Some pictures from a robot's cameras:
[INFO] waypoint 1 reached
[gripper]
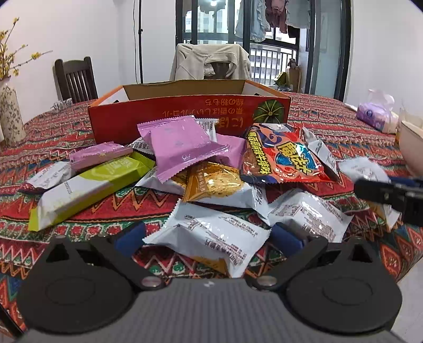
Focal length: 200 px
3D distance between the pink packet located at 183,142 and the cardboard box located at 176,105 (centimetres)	10.4
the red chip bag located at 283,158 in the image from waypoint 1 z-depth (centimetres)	20.8
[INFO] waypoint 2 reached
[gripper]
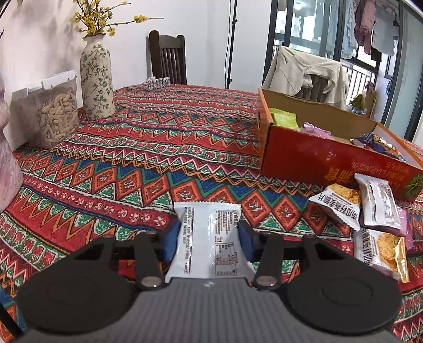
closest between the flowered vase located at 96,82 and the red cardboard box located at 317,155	red cardboard box
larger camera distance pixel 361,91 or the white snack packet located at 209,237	pixel 361,91
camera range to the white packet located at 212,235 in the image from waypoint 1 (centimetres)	13.1
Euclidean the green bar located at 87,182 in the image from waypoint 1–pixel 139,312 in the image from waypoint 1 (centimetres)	17.5
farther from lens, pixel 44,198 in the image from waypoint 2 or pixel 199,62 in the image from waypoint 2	pixel 199,62 in the image from waypoint 2
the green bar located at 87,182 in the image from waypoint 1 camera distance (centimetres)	17.7
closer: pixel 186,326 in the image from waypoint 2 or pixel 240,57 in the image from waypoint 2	pixel 186,326 in the image from waypoint 2
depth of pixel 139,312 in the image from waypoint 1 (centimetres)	4.3
